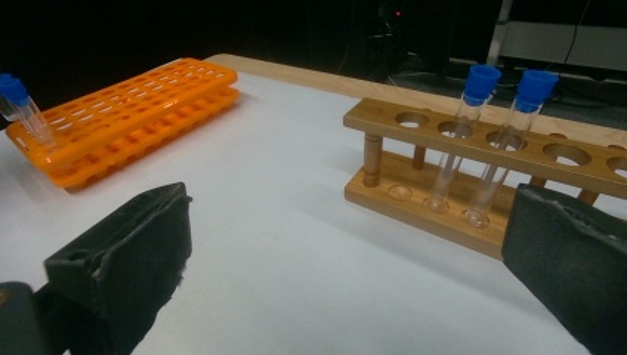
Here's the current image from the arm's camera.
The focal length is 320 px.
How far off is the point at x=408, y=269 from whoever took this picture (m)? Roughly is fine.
about 0.23 m
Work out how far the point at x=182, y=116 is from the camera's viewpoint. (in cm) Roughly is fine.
about 40 cm
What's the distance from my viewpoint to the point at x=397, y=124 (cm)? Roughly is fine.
about 22 cm
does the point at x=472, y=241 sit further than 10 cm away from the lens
yep
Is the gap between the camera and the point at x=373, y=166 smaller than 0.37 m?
yep
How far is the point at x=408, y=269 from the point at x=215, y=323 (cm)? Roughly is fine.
about 14 cm
